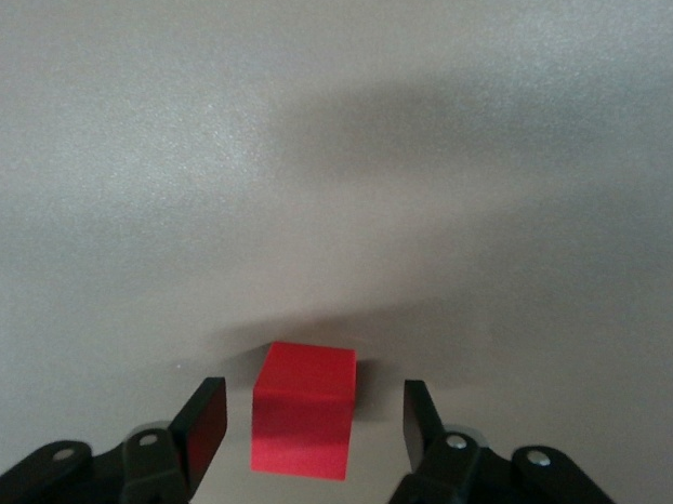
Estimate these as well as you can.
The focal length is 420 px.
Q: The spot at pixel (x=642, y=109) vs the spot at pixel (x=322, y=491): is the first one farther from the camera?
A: No
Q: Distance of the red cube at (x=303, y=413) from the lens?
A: 146 mm
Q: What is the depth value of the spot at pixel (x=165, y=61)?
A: 148 mm
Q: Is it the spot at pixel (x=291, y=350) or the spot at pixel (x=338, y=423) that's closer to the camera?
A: The spot at pixel (x=338, y=423)
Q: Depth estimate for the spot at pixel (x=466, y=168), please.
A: 153 mm
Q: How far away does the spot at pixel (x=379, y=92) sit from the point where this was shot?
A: 148 mm
